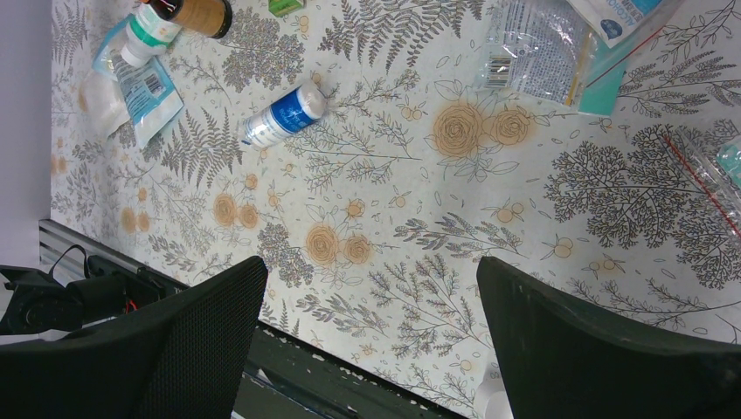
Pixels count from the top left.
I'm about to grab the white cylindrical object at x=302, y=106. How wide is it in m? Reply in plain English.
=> For the white cylindrical object at x=302, y=106, the width is 0.033 m.
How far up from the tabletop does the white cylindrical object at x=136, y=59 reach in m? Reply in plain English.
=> The white cylindrical object at x=136, y=59 stands 0.026 m high.
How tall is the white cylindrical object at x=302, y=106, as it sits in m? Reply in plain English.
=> The white cylindrical object at x=302, y=106 rises 0.033 m from the tabletop.
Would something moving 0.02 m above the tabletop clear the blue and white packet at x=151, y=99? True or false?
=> False.
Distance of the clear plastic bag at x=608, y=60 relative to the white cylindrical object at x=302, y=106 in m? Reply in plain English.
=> The vector from the white cylindrical object at x=302, y=106 to the clear plastic bag at x=608, y=60 has a length of 0.238 m.
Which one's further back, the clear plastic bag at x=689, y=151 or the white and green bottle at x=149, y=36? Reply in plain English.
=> Comparing the white and green bottle at x=149, y=36 and the clear plastic bag at x=689, y=151, the more distant object is the white and green bottle.
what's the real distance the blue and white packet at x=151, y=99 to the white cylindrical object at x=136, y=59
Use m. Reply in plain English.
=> A string stretched from the blue and white packet at x=151, y=99 to the white cylindrical object at x=136, y=59 would measure 0.061 m.
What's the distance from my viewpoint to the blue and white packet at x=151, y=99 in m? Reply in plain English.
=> The estimated depth of the blue and white packet at x=151, y=99 from the camera is 0.474 m.
